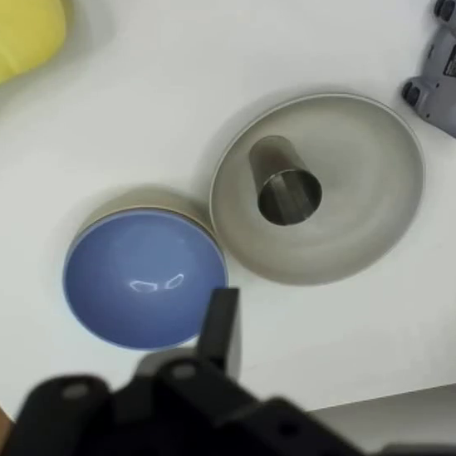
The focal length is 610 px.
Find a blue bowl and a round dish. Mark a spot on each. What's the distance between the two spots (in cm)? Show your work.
Blue bowl: pixel (144, 277), depth ~ 62.5 cm
Round dish: pixel (368, 193), depth ~ 66.0 cm
Offset in the image plane ~ 25.0 cm
Depth offset = 66.0 - 62.5 = 3.5 cm
Straight-line distance = sqrt(offset in the image plane**2 + depth offset**2) = sqrt(25.0**2 + 3.5**2) = 25.2 cm
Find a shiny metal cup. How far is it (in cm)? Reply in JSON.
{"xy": [281, 171], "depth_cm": 52.9}
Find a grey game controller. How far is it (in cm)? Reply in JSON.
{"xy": [455, 77], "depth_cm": 57.8}
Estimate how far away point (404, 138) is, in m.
0.617
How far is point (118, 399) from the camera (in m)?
0.114
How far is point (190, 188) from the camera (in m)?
0.627
